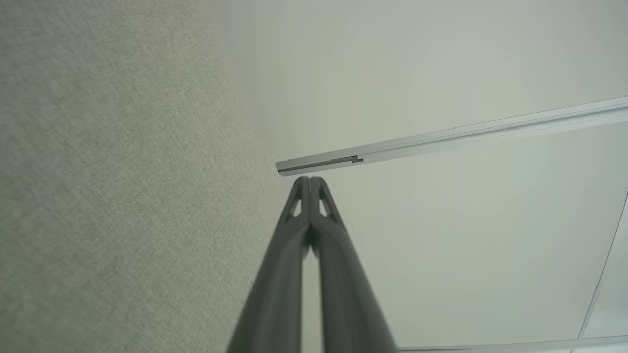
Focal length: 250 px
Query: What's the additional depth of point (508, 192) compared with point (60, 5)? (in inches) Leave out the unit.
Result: 23.9
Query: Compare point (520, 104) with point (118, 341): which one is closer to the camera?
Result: point (118, 341)
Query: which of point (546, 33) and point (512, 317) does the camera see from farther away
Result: point (512, 317)
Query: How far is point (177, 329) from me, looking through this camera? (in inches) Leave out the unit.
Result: 7.1
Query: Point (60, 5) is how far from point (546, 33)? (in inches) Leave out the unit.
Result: 32.1
